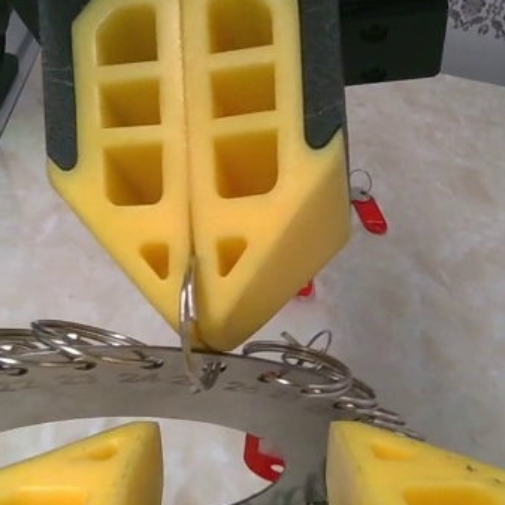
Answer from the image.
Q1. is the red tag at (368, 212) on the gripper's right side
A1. Yes.

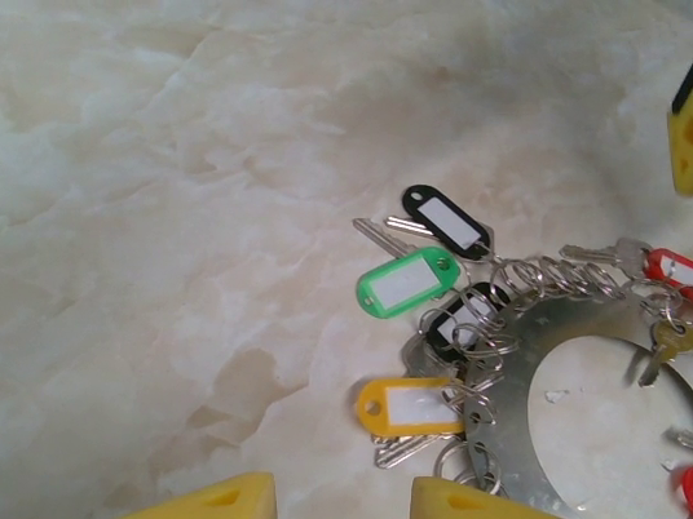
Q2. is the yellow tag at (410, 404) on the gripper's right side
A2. Yes.

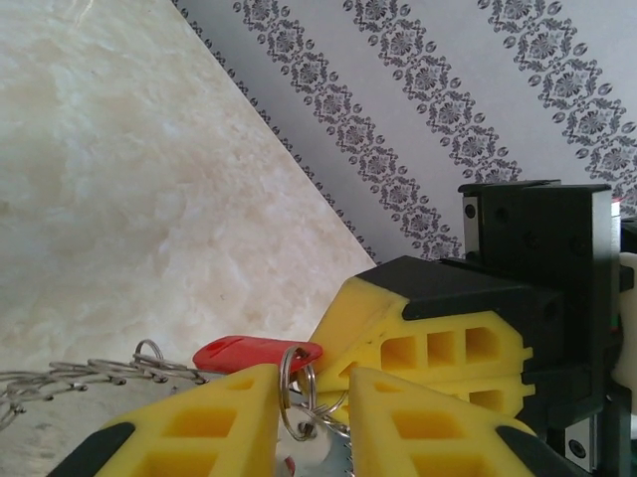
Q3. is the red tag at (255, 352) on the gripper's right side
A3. No.

